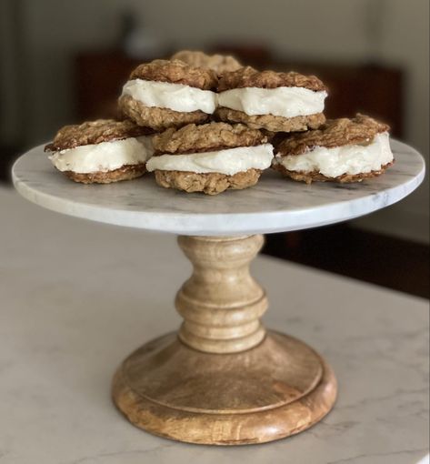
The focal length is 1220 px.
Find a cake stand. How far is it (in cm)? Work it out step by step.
Pixel: (220, 297)
Opposite edges: (198, 196), (249, 439)
Size in the image = √((249 - 198)² + (439 - 196)²) = 248 px
True size ≈ 17.5 cm
Distance = focal length × true size / size in the image = 1220 × 17.5 / 248 = 86.1 cm
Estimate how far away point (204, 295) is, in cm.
88.2
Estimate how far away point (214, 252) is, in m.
0.858
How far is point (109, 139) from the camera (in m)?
0.809
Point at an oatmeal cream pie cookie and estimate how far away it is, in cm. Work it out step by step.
Pixel: (210, 157)
Opposite edges: (148, 162), (272, 154)
Size in the image = √((272 - 148)² + (162 - 154)²) = 124 px
True size ≈ 7.8 cm
Distance = focal length × true size / size in the image = 1220 × 7.8 / 124 = 76.7 cm
